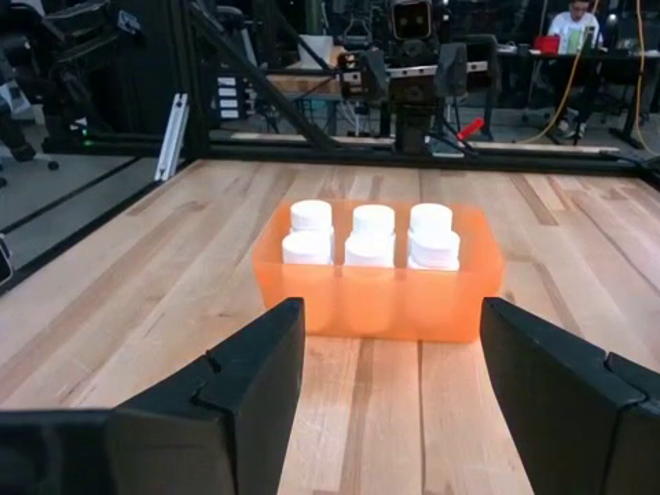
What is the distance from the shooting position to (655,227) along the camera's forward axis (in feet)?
1.683

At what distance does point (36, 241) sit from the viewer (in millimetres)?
500

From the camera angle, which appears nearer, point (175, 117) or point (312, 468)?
point (312, 468)

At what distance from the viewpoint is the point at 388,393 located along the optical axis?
29.2cm

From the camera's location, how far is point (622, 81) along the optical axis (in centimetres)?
344.4

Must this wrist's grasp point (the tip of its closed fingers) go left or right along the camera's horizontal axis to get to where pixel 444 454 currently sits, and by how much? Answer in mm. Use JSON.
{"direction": "right", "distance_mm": 47}

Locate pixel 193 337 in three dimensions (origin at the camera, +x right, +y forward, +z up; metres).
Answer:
(-0.104, 0.350, -0.069)

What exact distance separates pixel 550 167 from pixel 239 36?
1.802 metres

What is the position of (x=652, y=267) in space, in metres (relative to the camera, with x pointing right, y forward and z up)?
(0.326, 0.427, -0.020)

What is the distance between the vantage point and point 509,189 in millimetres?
634

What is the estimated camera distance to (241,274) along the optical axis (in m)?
0.433

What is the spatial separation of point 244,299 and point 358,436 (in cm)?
17.5

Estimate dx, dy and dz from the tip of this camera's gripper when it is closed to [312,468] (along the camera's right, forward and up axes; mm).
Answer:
(-27, 139, -103)

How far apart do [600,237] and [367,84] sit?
1.056 ft

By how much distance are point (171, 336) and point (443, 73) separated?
1.235ft

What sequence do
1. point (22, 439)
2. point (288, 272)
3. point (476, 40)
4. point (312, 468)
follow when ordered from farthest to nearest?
point (476, 40), point (288, 272), point (312, 468), point (22, 439)

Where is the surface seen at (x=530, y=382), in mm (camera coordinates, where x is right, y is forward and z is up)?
(37, 80, -25)

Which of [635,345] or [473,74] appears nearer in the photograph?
[635,345]

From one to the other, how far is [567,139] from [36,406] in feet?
12.358

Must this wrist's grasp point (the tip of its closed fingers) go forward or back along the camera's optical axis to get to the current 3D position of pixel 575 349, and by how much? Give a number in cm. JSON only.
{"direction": "back", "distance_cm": 3.5}

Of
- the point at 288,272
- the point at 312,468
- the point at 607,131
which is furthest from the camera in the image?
the point at 607,131

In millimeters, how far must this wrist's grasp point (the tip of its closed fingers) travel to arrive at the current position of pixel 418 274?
197

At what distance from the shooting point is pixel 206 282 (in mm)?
422

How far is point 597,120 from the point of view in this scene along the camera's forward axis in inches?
144.47

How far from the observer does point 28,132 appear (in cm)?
71.9

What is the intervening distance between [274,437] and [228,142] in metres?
0.769

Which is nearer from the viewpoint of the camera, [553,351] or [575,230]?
[553,351]
